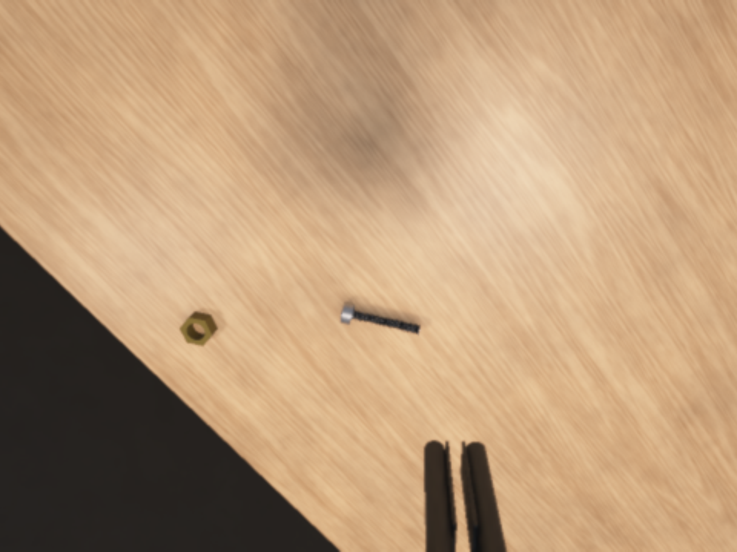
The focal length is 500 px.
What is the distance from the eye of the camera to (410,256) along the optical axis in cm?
41.3

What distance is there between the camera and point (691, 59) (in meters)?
0.337

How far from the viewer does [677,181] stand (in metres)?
0.366

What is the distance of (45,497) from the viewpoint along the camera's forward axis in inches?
25.04

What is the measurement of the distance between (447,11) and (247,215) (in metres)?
0.218

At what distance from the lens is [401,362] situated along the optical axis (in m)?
0.448

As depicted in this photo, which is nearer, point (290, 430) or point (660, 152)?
point (660, 152)

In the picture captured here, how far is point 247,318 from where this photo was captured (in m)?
0.450

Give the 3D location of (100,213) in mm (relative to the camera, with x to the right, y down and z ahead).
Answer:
(-225, -52, 432)

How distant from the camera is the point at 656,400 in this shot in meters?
0.432

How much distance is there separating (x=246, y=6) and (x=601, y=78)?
0.261 metres

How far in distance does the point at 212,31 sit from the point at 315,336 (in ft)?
0.839

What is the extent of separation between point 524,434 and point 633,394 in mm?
104

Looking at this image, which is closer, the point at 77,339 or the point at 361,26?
the point at 361,26

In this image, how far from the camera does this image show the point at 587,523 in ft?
1.602

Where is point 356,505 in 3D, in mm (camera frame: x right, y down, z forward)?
(-11, 237, 512)

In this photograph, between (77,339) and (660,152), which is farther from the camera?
(77,339)
